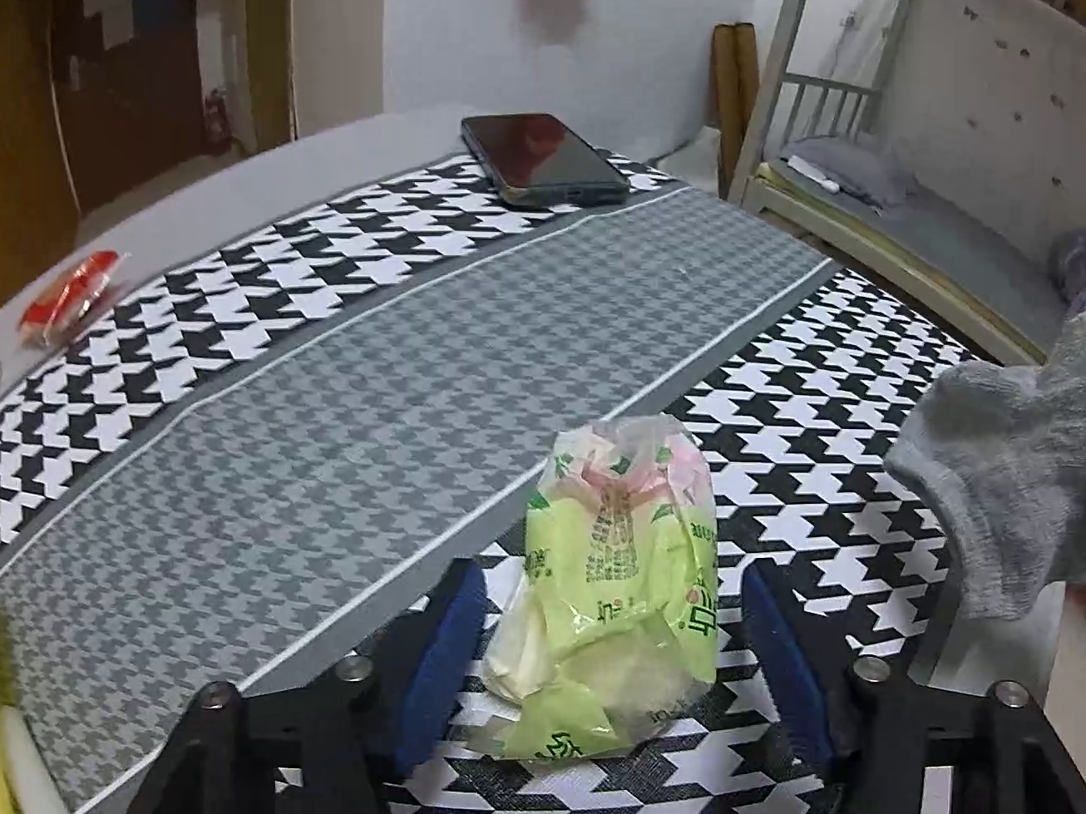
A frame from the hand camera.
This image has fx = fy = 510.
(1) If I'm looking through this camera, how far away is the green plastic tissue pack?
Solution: 9cm
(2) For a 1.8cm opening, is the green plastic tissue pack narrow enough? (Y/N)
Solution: N
